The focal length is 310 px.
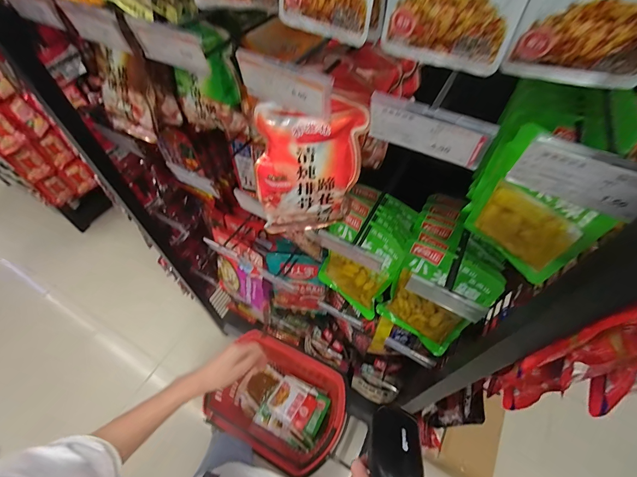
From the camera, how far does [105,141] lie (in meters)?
0.670

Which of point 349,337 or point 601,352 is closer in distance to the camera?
point 601,352

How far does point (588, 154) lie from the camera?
20.7cm

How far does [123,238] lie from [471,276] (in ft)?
7.177

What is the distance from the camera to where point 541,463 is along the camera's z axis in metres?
1.164

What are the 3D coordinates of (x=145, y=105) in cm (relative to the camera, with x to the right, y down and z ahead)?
(-31.4, -24.2, 56.1)

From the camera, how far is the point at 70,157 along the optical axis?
5.192 feet

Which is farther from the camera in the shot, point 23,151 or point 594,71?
point 23,151

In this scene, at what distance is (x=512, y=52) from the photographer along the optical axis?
27.3 centimetres

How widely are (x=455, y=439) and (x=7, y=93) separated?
2.270 m

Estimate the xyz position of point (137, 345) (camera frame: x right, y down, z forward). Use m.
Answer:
(-1.314, 0.779, 2.249)

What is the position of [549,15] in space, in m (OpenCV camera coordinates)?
(0.183, -0.177, 0.245)

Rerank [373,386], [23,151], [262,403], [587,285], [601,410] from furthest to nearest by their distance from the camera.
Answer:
[23,151] > [262,403] > [373,386] > [601,410] > [587,285]

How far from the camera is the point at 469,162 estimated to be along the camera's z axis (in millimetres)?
265

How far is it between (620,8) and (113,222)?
2332 mm

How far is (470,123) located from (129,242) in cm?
230.8

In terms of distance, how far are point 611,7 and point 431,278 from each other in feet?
1.270

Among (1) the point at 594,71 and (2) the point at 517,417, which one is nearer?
(1) the point at 594,71

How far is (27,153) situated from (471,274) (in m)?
1.902

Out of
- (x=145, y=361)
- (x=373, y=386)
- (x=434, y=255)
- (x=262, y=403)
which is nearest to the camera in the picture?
(x=434, y=255)

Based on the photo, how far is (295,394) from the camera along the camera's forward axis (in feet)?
3.923

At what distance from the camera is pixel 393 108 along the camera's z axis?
0.256 m

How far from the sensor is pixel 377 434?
35.8cm
